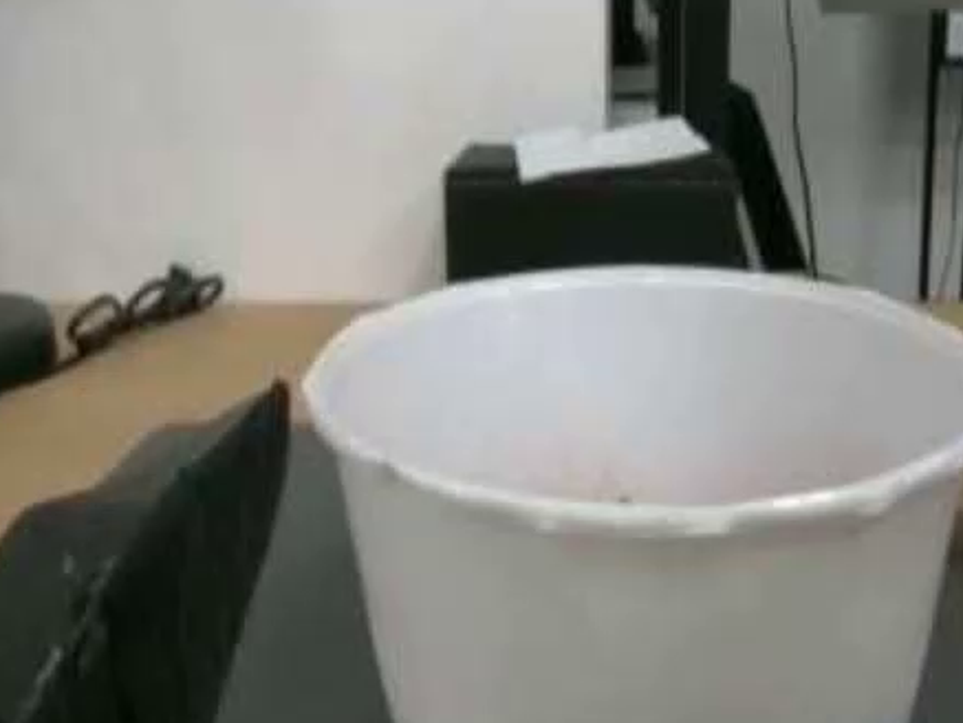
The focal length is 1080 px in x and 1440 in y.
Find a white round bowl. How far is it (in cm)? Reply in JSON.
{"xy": [582, 651], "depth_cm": 28.1}
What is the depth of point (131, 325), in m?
0.76
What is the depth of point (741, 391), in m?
0.45
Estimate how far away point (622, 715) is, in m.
0.29
